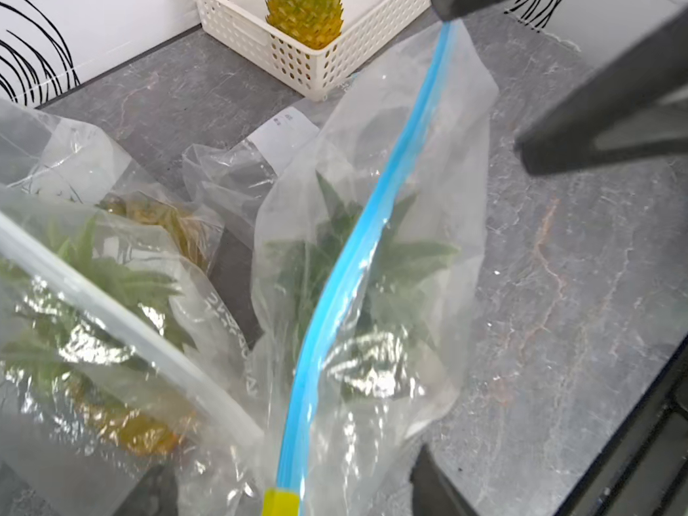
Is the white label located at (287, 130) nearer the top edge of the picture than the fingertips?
Yes.
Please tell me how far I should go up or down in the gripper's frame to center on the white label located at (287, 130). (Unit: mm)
Down: 38 mm.
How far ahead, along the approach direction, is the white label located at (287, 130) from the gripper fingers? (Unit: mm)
431 mm.
